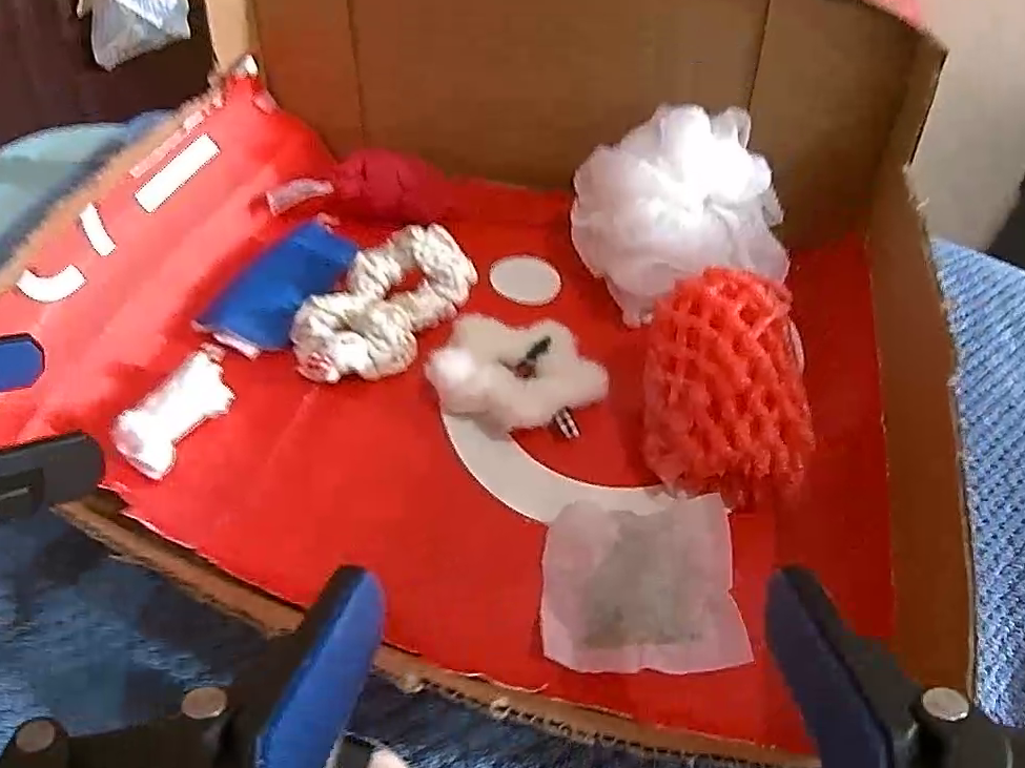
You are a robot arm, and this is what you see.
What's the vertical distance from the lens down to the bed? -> The camera is at 186 millimetres.
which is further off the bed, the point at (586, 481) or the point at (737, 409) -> The point at (737, 409) is higher.
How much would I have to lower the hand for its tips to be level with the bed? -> The tips are 63 millimetres up.
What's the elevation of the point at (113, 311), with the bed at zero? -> Its height is 16 millimetres.
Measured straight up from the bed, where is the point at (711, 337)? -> It's 51 millimetres up.
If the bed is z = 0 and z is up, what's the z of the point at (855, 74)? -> It's 99 millimetres up.
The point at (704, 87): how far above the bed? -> Its height is 73 millimetres.
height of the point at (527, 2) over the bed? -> Its height is 102 millimetres.
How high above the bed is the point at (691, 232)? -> It's 43 millimetres up.
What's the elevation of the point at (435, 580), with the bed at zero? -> It's 0 millimetres up.
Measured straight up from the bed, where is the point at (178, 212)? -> Its height is 24 millimetres.
